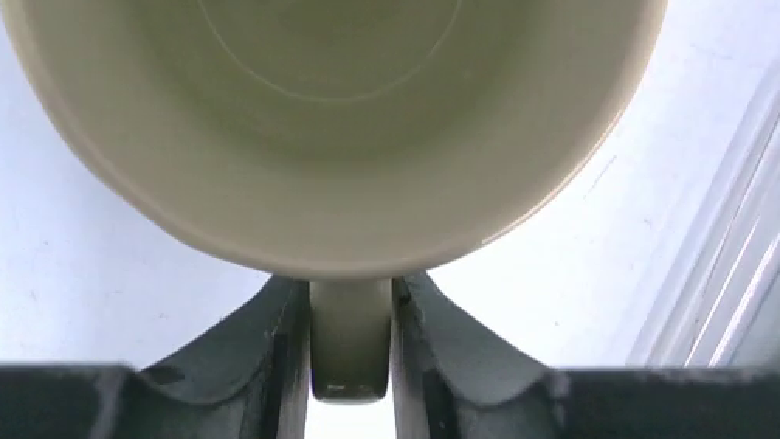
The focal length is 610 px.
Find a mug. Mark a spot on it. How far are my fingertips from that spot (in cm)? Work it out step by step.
Where the fingertips would meet: at (349, 260), depth ≈ 14.9 cm
Mug: at (343, 137), depth ≈ 12.3 cm
Forward = object depth - fingertip depth = 12.3 - 14.9 = -2.6 cm
Right of the fingertips ≈ -0.1 cm
Down from the fingertips ≈ -2.8 cm
Total distance = √(forward² + right² + down²) = √((-2.6)² + (-0.1)² + (-2.8)²) = 3.8 cm
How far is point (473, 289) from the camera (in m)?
0.195
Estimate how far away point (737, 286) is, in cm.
20.1
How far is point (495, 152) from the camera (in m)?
0.102
